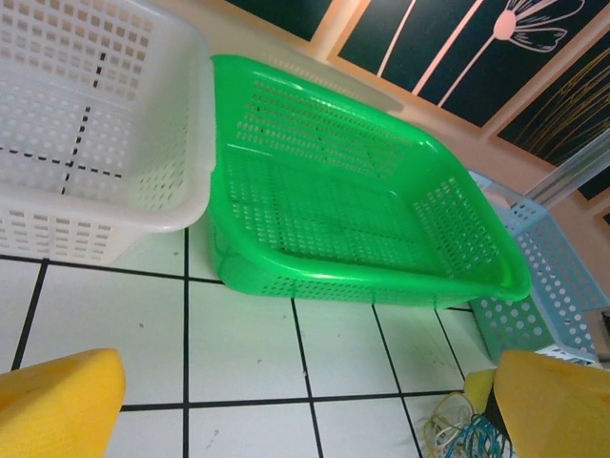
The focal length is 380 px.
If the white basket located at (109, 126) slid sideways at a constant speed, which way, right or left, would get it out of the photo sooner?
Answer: Left
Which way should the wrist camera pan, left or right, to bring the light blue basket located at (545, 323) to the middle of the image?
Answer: Right
